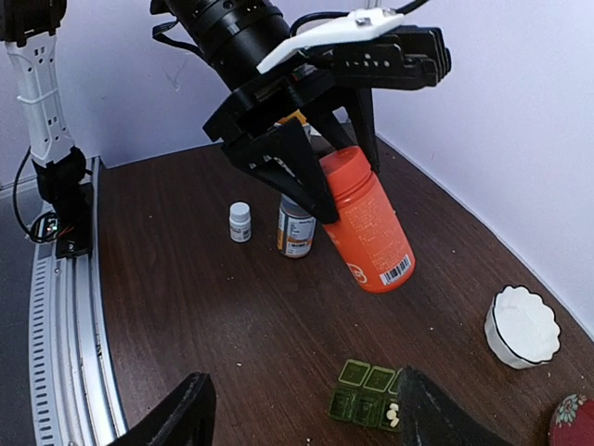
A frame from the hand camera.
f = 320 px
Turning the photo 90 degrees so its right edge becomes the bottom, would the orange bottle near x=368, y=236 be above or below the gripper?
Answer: Below.
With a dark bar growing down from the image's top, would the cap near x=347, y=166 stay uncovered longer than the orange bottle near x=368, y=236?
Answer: No.
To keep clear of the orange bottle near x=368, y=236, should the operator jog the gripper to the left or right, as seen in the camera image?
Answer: Left.
